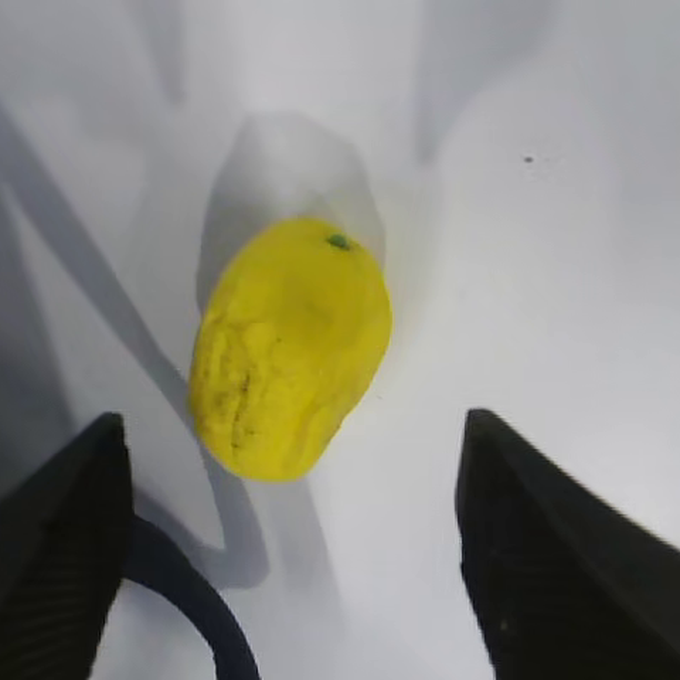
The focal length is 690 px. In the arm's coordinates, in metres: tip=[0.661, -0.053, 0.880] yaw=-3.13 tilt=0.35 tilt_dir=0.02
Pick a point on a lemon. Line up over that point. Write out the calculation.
Lemon: pixel (291, 344)
Spot straight below the gripper: (355, 340)
Gap right in the image ≈ -0.014 m
Gap up in the image ≈ -0.001 m
Image right, in the arm's axes = (cos(yaw), sin(yaw)) = (cos(-3.13), sin(-3.13)) = (-1.000, -0.012)
Image up, in the arm's axes = (-sin(yaw), cos(yaw)) = (0.012, -1.000)
Move = gap right × image right + gap up × image up = -0.014 × (-1.000, -0.012) + (-0.001) × (0.012, -1.000) = (0.014, 0.001) m
Goal = tip + move = (0.661, -0.053) + (0.014, 0.001) = (0.675, -0.052) m
Length of the move = √(0.014² + 0.001²) = 0.014 m
Lined up already (within 0.02 m)? 0.014 < 0.02, so yes
